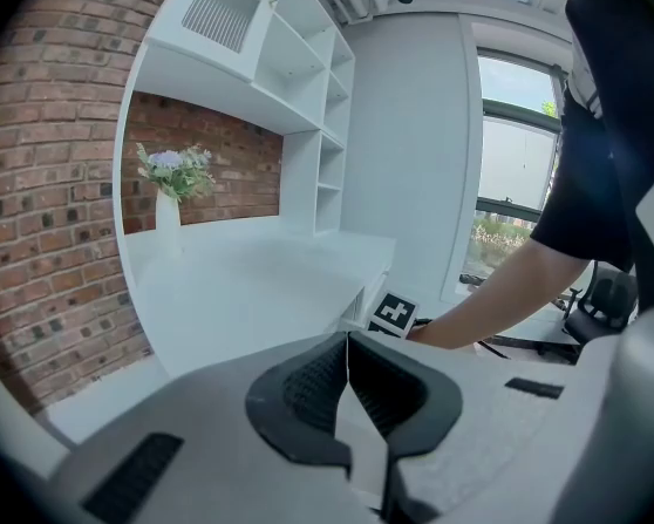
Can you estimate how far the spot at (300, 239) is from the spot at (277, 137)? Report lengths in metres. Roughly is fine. 0.61 meters
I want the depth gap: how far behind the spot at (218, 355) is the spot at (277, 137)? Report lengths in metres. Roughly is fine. 0.66 meters
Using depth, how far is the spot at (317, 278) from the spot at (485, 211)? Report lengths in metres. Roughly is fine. 1.46 meters
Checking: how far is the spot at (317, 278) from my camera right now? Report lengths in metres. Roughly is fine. 0.44 meters
